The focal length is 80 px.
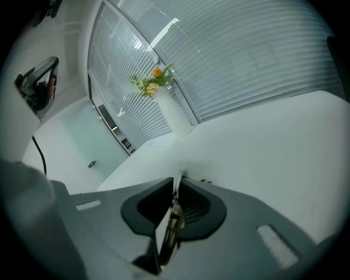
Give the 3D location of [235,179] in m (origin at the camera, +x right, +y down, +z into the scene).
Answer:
(0.101, 0.072, 0.113)

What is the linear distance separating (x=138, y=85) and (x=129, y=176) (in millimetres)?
424

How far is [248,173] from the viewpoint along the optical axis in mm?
106

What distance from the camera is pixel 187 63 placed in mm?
283

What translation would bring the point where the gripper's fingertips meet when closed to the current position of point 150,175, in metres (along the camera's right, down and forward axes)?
(-0.080, 0.079, 0.159)

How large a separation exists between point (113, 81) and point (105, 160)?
1.695 m

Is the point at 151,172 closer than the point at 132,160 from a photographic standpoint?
Yes

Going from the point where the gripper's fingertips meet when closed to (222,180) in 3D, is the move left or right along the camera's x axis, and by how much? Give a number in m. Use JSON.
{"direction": "right", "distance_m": 0.091}

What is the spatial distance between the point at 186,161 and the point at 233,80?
34.6cm

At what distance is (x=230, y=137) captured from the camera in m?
0.205

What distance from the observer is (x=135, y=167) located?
0.388 metres

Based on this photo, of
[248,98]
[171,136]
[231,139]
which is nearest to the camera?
[231,139]

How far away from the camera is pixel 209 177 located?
14.8 cm

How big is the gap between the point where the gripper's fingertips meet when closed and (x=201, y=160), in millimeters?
119

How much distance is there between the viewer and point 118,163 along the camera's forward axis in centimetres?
166.0

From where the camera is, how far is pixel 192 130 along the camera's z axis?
0.388 m

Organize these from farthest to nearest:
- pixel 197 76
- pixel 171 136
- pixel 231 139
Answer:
1. pixel 171 136
2. pixel 197 76
3. pixel 231 139

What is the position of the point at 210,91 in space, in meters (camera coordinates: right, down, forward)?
(0.151, -0.202, 0.312)

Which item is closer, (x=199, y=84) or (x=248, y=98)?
(x=248, y=98)

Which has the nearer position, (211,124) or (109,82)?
(211,124)

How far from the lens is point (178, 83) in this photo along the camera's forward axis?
354 millimetres

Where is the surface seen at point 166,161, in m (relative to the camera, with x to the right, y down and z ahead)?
(-0.033, 0.086, 0.284)

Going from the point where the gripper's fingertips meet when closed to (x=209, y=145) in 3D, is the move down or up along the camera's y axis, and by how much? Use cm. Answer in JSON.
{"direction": "up", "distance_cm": 3.0}

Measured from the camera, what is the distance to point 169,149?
14.24 inches

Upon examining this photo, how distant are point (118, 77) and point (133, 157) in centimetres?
69.4

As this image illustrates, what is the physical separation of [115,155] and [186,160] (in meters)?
2.048

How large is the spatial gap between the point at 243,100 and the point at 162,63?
15.74 inches
